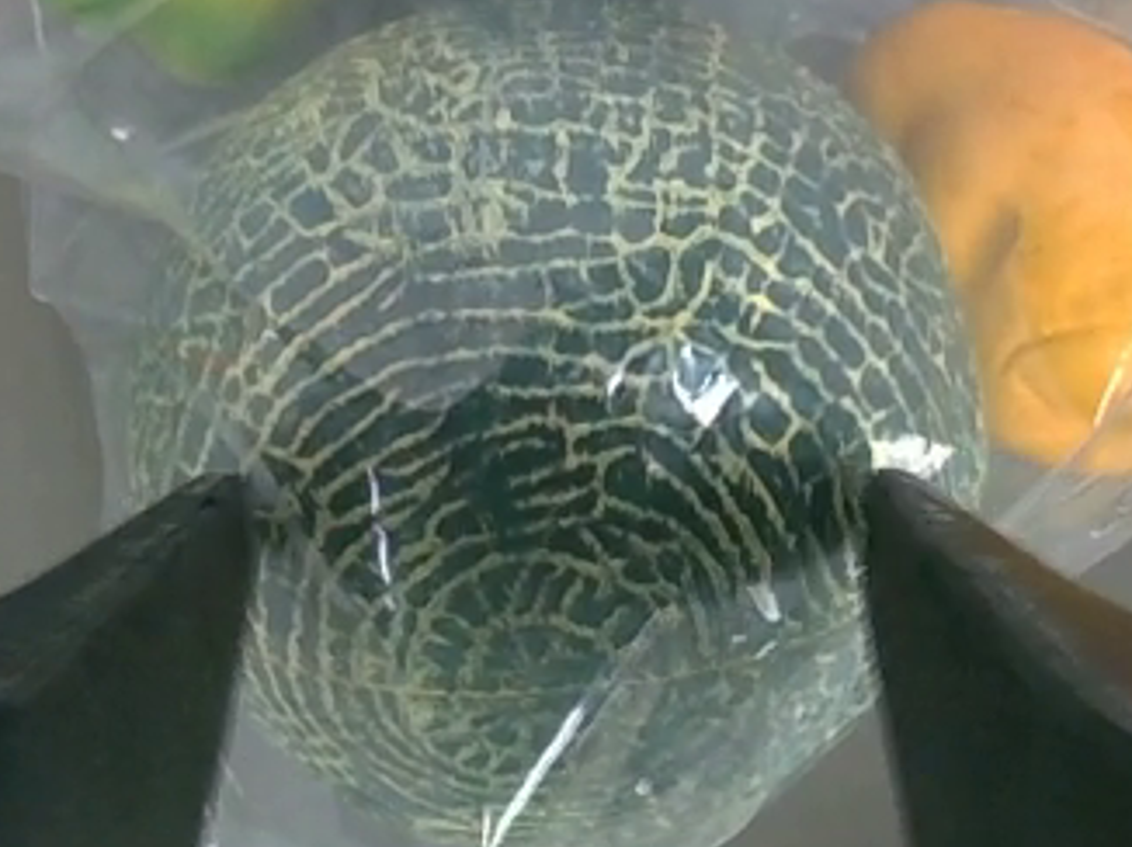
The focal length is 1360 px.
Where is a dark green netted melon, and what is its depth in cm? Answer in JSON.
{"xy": [560, 303], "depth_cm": 14.3}
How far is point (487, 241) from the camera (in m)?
0.146
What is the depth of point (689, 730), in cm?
15.3
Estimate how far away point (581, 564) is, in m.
0.144
